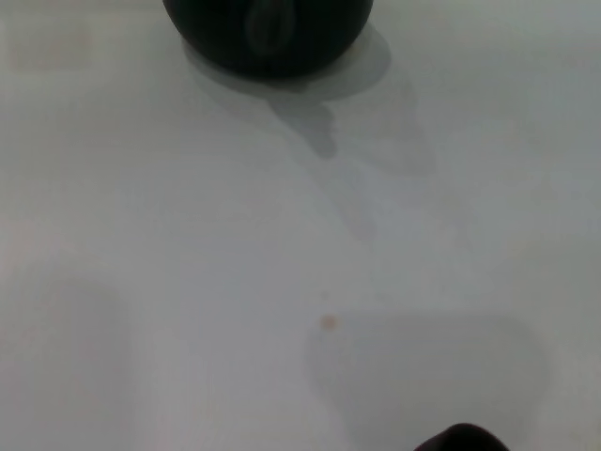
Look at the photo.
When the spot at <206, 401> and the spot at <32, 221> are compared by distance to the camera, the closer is the spot at <206, 401>.
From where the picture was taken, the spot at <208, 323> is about 0.230 metres away.
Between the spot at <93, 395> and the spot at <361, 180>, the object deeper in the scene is the spot at <361, 180>.
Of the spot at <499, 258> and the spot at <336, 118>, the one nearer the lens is the spot at <499, 258>.
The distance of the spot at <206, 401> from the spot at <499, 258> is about 0.148 metres.
